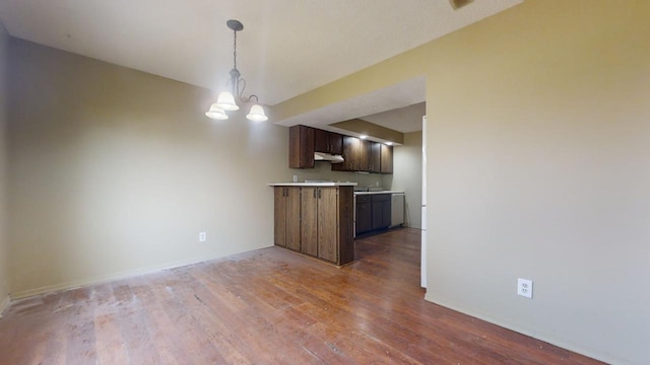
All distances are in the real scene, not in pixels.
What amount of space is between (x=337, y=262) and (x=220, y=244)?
1.73 meters

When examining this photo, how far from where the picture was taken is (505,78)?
75.6 inches

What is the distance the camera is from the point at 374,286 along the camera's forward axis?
105 inches

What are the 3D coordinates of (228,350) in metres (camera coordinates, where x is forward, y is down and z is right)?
(1.64, 1.09, -0.63)

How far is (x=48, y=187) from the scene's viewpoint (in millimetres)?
2506

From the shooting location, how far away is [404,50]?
8.18 feet

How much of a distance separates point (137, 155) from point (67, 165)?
0.60 metres

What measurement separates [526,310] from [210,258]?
3.53 metres

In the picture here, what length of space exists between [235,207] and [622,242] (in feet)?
12.8

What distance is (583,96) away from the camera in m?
1.62

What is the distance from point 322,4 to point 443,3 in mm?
894

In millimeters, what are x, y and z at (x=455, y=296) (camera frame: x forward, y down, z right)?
(2168, 978, 1117)

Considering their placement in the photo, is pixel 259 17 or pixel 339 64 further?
pixel 339 64

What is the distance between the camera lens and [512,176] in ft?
6.18

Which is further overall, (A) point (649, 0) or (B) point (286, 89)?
(B) point (286, 89)

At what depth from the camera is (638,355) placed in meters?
1.45

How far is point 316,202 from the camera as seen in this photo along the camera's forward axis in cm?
360

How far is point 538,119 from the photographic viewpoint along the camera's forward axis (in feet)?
5.82

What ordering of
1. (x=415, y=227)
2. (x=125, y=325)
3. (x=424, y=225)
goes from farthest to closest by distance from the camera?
(x=415, y=227)
(x=424, y=225)
(x=125, y=325)

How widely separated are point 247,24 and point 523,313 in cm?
310

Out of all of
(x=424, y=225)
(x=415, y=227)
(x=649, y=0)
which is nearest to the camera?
(x=649, y=0)

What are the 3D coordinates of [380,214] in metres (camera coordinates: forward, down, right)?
(5.47, 0.69, 1.20)

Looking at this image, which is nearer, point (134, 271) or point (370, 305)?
point (370, 305)
